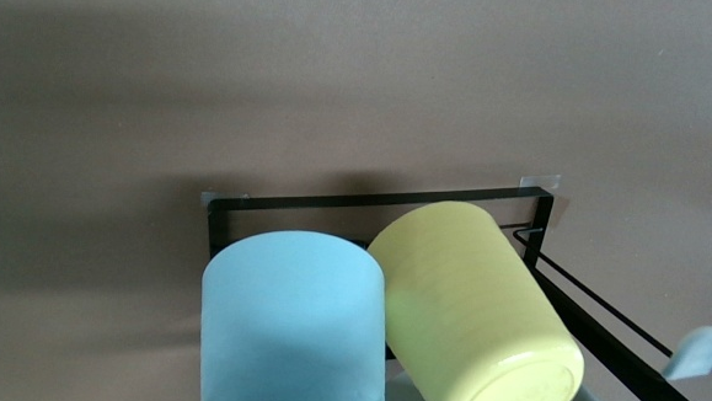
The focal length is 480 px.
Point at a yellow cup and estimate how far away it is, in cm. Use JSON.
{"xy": [488, 354], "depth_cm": 17.1}
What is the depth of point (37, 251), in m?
0.273
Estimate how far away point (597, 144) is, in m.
0.327
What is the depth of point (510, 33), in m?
0.276
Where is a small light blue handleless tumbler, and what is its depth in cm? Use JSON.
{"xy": [292, 309], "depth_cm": 14.9}
